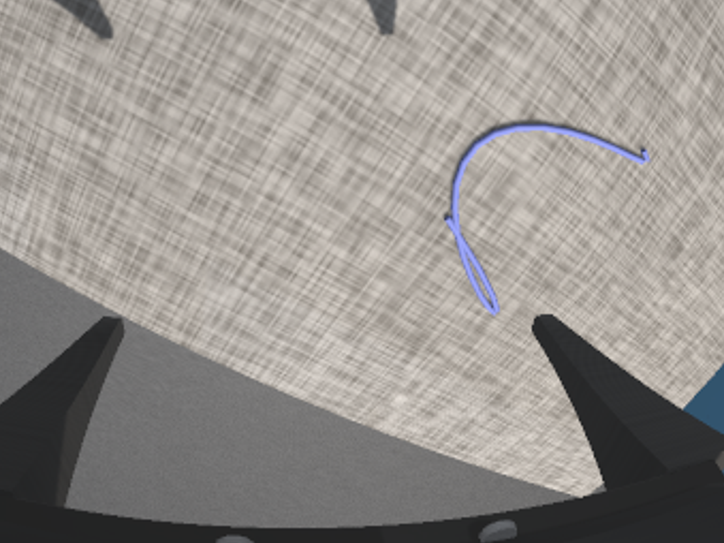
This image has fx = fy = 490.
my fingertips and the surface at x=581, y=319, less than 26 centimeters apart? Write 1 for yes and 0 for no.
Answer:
1
